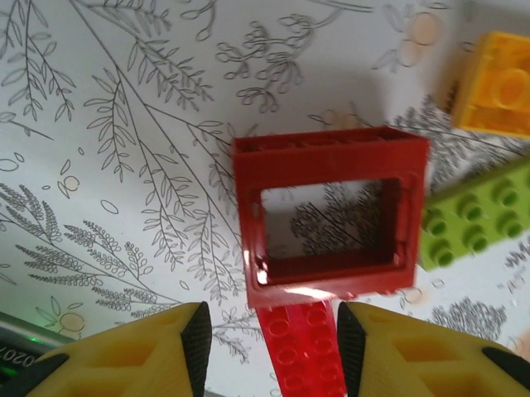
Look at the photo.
how far to strafe and how far to raise or lower to aim at the long red brick at 299,351
Roughly is fine. Tell me briefly.
Slide 1 cm to the right and 5 cm down.

Compute the displacement from the fingertips to the red frame brick at 331,155 in the end-effector frame. Roughly is fine. Use a full sentence.
Go 2 cm to the right, 4 cm up and 3 cm forward.

What's the approach-axis offset to the long red brick at 299,351 from the fingertips? Roughly is fine. Tell me briefly.
Around 3 cm to go.

